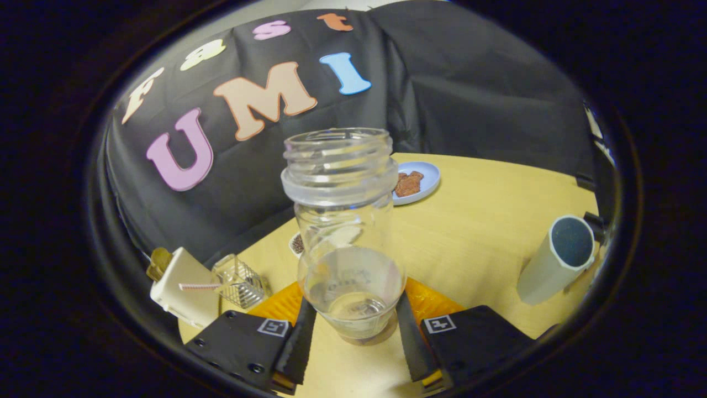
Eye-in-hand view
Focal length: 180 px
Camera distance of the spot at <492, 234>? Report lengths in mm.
238 mm
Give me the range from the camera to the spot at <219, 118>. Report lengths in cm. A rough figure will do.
40 cm
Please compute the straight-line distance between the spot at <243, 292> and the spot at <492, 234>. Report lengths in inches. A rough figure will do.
18 in
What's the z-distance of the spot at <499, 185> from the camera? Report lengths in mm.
344 mm
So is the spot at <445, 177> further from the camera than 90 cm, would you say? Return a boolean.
false
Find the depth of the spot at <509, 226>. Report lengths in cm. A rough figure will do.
24 cm
